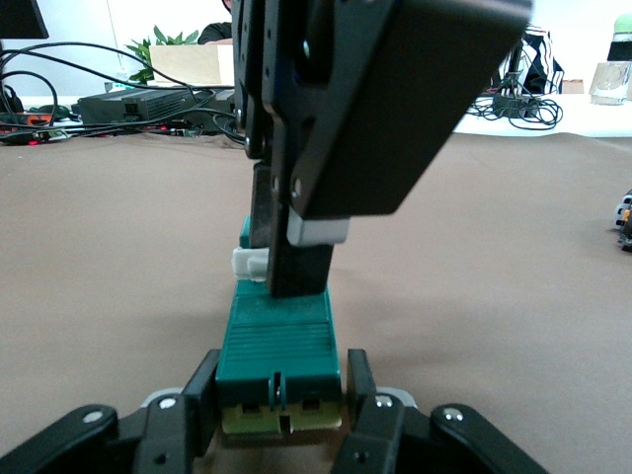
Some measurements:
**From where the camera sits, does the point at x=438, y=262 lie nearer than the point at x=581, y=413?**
No

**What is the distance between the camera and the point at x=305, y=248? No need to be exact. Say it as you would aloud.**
One hundred forty-four millimetres

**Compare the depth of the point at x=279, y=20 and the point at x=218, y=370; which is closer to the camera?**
The point at x=279, y=20

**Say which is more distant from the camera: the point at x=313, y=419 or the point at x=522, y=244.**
The point at x=522, y=244

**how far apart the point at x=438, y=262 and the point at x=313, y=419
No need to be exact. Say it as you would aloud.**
One hundred fifty-four millimetres

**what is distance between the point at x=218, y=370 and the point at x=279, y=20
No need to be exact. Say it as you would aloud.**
One hundred eleven millimetres

